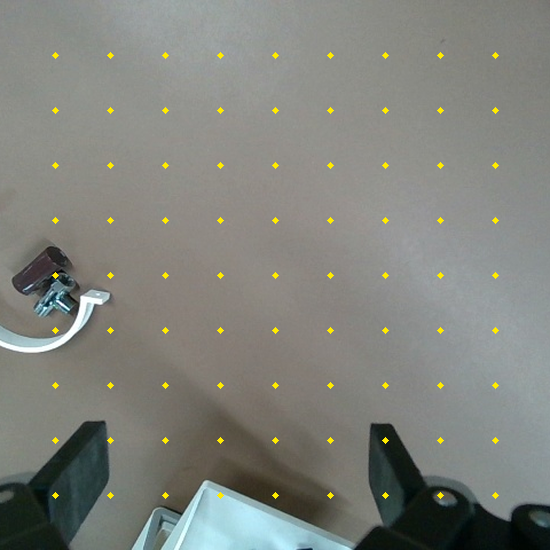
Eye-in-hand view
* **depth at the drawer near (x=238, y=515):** 20.0 inches
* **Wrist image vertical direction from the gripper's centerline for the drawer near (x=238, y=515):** down
